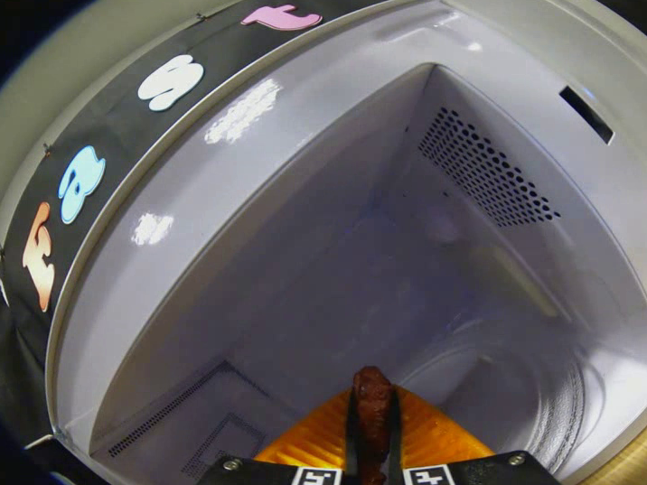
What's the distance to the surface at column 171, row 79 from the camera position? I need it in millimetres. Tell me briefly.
The depth of the surface at column 171, row 79 is 555mm.

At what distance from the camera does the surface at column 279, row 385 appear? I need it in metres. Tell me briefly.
The surface at column 279, row 385 sits 0.308m from the camera.

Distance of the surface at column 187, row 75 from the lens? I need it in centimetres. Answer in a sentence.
From the viewpoint of this photo, the surface at column 187, row 75 is 55.4cm away.

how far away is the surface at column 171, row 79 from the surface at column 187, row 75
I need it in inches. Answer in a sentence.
As the crow flies, the surface at column 187, row 75 to the surface at column 171, row 79 is 2.0in.

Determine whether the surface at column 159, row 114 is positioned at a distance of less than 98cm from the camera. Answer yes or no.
yes

